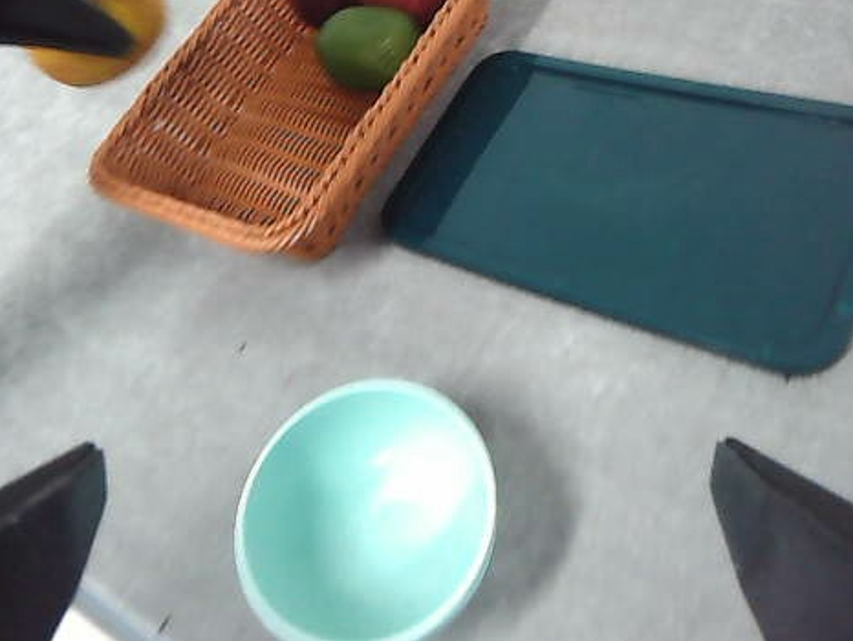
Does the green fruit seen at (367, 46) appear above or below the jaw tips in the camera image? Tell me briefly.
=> The green fruit seen at (367, 46) appears above the jaw tips in the camera image.
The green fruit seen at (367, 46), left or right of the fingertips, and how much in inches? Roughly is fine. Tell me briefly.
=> About 1 in to the left.
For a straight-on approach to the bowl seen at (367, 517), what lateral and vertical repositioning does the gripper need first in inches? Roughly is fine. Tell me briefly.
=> Shift it 1 in to the left and 8 in down.
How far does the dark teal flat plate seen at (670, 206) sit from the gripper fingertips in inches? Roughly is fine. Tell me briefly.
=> Looks like 14 in.
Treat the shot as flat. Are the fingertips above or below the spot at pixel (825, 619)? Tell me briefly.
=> The fingertips appear above the spot at pixel (825, 619) in the shot.
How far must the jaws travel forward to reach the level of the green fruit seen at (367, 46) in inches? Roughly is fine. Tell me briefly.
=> The green fruit seen at (367, 46) is 17 in ahead.
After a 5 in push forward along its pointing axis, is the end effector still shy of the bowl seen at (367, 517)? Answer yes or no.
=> yes
